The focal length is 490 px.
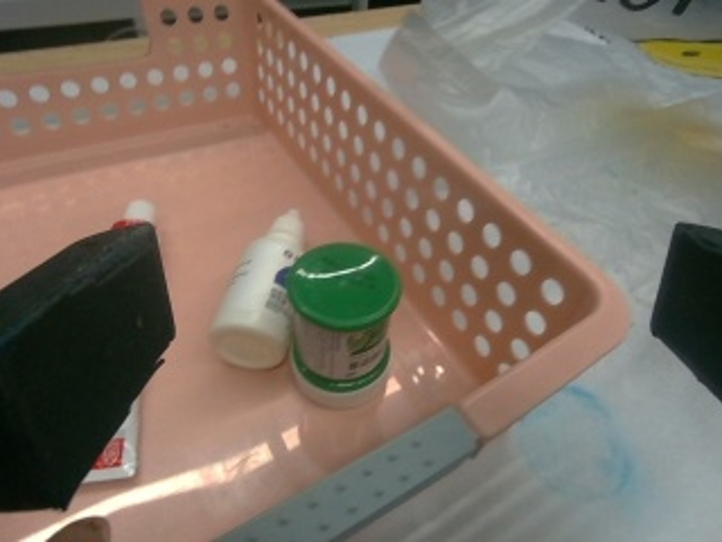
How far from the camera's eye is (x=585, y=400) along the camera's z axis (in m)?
0.206

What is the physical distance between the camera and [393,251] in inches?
9.23

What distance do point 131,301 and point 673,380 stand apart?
23.1 centimetres

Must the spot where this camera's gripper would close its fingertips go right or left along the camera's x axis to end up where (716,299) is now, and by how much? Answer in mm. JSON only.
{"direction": "right", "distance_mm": 42}

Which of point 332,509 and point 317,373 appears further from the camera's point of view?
point 317,373

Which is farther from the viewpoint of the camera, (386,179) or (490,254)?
(386,179)

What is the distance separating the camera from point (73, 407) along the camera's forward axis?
6.2cm

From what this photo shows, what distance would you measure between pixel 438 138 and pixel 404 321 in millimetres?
85

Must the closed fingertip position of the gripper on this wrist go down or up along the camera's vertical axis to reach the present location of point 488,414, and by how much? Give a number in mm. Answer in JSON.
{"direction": "down", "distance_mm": 37}

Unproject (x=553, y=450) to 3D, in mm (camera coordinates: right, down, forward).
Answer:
(77, 72, 190)

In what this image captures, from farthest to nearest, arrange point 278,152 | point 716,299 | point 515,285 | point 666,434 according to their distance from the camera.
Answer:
point 278,152
point 666,434
point 515,285
point 716,299

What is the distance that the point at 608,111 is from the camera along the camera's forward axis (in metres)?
0.381

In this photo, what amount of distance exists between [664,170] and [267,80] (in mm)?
275

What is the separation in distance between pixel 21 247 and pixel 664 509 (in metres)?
0.303

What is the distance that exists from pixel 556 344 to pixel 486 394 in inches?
1.01

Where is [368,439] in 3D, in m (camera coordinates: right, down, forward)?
(0.003, 0.065, 0.188)

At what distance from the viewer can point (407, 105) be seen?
1.218 feet

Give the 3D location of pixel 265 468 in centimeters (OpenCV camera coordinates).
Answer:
(-3.4, 7.1, 17.9)

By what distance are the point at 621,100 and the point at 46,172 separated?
42.0cm

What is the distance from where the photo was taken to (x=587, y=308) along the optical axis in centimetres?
14.0

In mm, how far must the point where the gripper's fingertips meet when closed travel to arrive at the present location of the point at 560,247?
67

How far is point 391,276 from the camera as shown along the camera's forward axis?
17.2cm

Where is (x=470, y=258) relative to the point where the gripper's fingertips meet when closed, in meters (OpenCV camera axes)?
(0.031, 0.000, 0.078)

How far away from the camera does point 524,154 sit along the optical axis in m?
0.332

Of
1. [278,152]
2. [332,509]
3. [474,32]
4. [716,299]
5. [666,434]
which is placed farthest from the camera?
[474,32]

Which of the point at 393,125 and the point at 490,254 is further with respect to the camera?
the point at 393,125

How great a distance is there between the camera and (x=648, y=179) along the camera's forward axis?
1.051 ft
